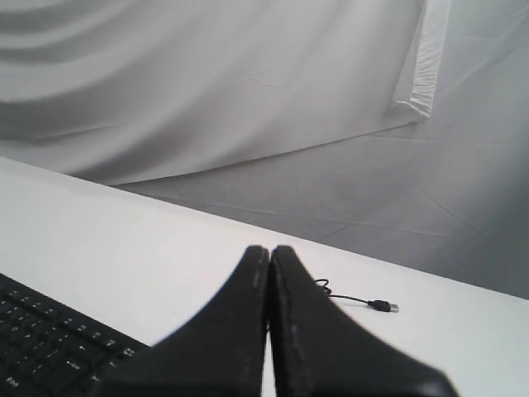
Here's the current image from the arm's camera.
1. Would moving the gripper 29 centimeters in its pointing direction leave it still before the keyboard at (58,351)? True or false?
false
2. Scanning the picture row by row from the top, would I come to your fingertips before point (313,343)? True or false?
true
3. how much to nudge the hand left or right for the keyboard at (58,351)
18.8 centimeters left
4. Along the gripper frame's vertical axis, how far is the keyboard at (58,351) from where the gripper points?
20.5 centimeters down
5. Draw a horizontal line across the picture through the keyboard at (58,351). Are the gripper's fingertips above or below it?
above
